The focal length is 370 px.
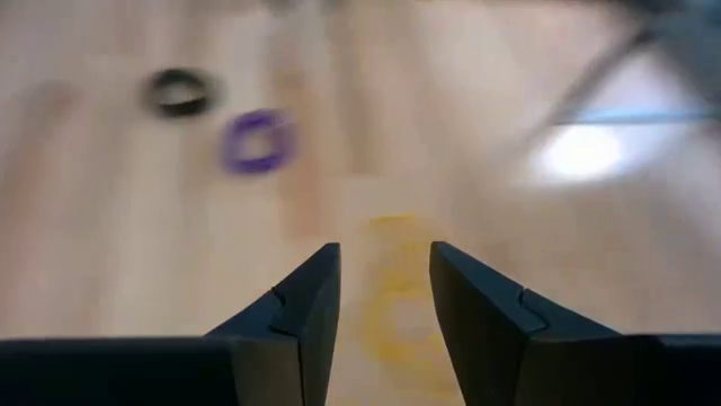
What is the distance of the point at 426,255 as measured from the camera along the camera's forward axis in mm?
251

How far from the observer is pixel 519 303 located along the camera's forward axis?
0.225 ft

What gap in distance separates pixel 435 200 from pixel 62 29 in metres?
0.336

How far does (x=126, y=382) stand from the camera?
0.036m

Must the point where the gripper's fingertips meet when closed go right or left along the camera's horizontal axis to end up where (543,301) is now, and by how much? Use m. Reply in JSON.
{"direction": "right", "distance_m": 0.025}

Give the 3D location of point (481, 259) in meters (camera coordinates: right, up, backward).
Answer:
(0.086, -0.041, -0.258)

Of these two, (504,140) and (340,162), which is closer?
(340,162)

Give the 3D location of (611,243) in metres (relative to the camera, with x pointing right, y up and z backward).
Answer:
(0.199, -0.032, -0.286)

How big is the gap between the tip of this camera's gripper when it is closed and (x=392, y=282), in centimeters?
13.2

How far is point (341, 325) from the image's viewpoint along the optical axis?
21.7 cm

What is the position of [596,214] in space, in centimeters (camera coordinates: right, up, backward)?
(19.5, -1.0, -29.9)

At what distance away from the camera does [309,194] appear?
261 millimetres

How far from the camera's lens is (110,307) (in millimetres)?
200

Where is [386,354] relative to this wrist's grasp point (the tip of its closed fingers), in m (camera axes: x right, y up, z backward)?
(0.006, -0.070, -0.104)

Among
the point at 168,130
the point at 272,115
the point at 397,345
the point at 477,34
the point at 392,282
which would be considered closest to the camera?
the point at 397,345

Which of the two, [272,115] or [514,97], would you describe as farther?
[514,97]

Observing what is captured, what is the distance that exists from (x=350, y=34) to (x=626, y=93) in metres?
0.310

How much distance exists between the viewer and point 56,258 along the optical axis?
208mm

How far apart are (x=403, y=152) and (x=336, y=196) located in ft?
0.235

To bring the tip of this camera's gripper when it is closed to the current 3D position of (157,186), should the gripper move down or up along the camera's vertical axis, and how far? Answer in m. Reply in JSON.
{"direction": "up", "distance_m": 0.029}

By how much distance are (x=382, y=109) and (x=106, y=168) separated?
0.212 m

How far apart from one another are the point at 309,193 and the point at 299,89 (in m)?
0.105

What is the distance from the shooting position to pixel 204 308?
8.20 inches

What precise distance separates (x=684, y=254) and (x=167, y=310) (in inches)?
14.99

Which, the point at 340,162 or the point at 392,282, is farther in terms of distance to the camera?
the point at 340,162

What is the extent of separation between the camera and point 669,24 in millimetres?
472

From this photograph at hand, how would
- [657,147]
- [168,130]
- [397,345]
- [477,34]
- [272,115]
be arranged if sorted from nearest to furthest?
[397,345]
[168,130]
[272,115]
[657,147]
[477,34]
